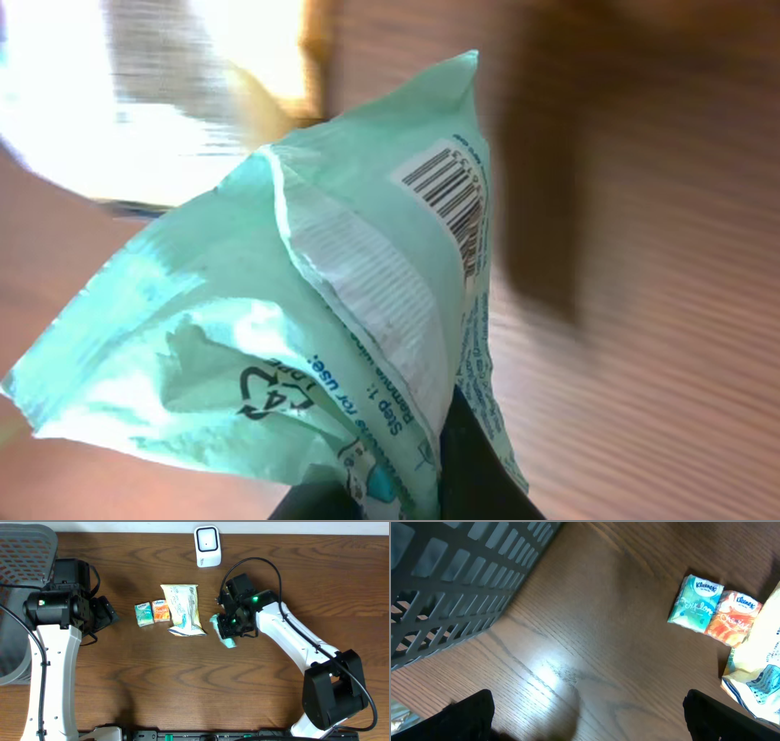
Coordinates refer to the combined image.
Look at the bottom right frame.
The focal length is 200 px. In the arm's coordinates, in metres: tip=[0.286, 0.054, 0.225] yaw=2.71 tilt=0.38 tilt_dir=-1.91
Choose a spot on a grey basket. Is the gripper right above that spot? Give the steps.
Grey basket: at (452, 583)
Where the gripper would land: (591, 641)
Offset right in the image: about -0.110 m
Offset up in the image: about 0.066 m
Image right, in the arm's axes = (cos(yaw), sin(yaw)) = (cos(2.71), sin(2.71)) = (-0.908, 0.418)
Image up, in the arm's axes = (-sin(yaw), cos(yaw)) = (-0.418, -0.908)
Move = offset right * image right + offset up * image up = -0.110 * (-0.908, 0.418) + 0.066 * (-0.418, -0.908) = (0.072, -0.106) m
Goal = tip + move = (0.286, 0.054) + (0.072, -0.106) = (0.358, -0.052) m
Length of the move = sqrt(0.072^2 + (-0.106)^2) = 0.128 m
Lined up (within 0.02 m)? 0.128 >= 0.02, so no
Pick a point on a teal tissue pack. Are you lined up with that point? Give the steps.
Teal tissue pack: at (695, 604)
Where the gripper would land: (591, 641)
Offset right in the image: about 0.150 m
Offset up in the image: about 0.061 m
Image right, in the arm's axes = (cos(yaw), sin(yaw)) = (cos(2.71), sin(2.71)) = (-0.908, 0.418)
Image up, in the arm's axes = (-sin(yaw), cos(yaw)) = (-0.418, -0.908)
Move = offset right * image right + offset up * image up = 0.150 * (-0.908, 0.418) + 0.061 * (-0.418, -0.908) = (-0.162, 0.007) m
Goal = tip + move = (0.286, 0.054) + (-0.162, 0.007) = (0.124, 0.061) m
Length of the move = sqrt((-0.162)^2 + 0.007^2) = 0.162 m
Lined up (within 0.02 m)? 0.162 >= 0.02, so no
